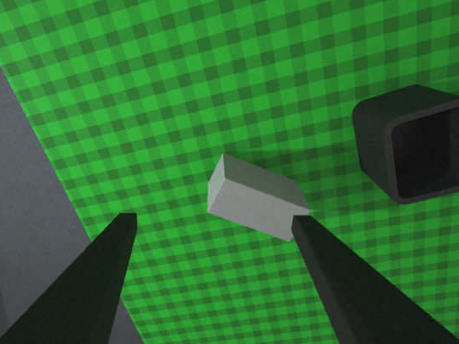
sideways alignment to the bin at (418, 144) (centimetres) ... right 23.2
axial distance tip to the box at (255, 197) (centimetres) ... 13.6
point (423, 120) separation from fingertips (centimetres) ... 29.1
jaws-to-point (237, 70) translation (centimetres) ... right 3.5; up 3.6; forward 19.3
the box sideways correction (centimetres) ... right 5.1
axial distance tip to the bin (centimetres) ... 17.8
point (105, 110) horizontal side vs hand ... left
